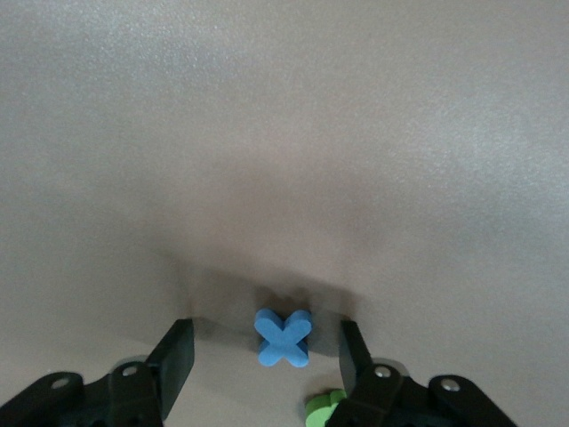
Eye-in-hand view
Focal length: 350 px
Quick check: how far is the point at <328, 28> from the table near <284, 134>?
1.6 inches.
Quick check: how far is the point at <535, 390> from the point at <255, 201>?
6.1 inches.
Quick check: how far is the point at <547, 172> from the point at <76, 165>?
7.3 inches.
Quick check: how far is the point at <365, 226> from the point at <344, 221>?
0.4 inches.
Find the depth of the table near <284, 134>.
5.2 inches.
